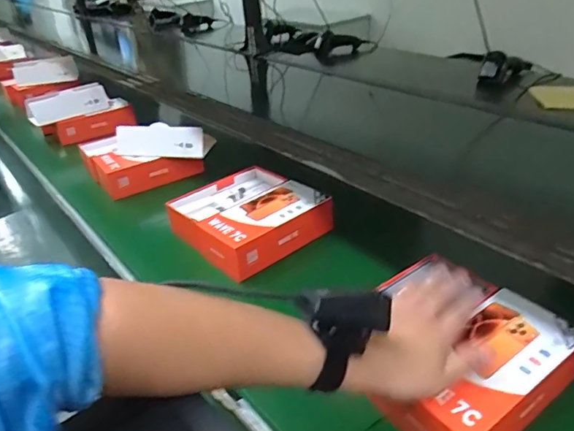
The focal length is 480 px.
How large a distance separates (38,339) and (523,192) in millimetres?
1194

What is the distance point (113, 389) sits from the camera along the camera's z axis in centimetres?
29.5

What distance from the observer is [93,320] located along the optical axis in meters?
0.273

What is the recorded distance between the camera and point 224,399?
1.559 ft

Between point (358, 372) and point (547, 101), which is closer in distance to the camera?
point (358, 372)

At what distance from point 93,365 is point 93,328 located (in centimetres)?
2.3

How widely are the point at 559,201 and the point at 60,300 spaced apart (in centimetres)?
118.7

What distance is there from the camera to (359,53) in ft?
5.934

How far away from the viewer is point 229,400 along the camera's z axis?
1.564 ft

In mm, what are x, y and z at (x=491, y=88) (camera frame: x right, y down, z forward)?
(597, -371, 1420)

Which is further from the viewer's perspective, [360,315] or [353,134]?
[353,134]

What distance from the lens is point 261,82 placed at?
6.080 feet

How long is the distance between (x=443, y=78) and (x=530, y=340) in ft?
4.874

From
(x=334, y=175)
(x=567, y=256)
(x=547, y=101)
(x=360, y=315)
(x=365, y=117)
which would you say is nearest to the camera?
(x=360, y=315)

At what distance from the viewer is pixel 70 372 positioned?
264 mm

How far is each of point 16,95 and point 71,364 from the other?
5.385ft

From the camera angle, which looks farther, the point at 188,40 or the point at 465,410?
the point at 188,40

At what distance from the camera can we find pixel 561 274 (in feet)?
2.009

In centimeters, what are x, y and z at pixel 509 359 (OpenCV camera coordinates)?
(19.9, 12.9, 43.5)

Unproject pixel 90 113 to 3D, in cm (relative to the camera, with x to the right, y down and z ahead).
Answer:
(-46.6, -24.1, 114.7)

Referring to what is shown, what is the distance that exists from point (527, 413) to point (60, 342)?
1.265 ft

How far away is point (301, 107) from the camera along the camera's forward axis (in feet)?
6.202

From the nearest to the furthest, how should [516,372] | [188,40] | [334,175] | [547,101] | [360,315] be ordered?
1. [360,315]
2. [516,372]
3. [334,175]
4. [547,101]
5. [188,40]
